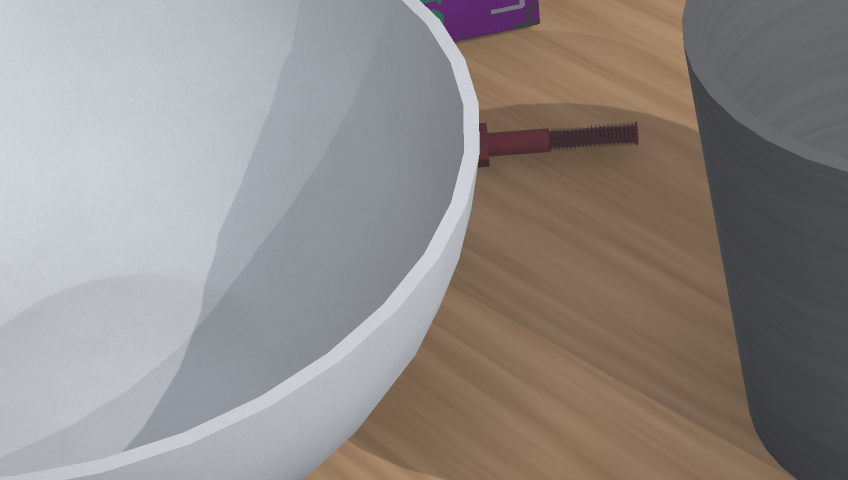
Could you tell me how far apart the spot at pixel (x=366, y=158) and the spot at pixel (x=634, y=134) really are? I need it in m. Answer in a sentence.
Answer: The vector from the spot at pixel (x=366, y=158) to the spot at pixel (x=634, y=134) has a length of 0.073 m.
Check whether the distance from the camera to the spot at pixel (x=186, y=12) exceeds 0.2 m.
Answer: yep
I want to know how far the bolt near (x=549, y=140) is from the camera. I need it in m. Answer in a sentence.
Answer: The distance between the lens and the bolt near (x=549, y=140) is 0.467 m.
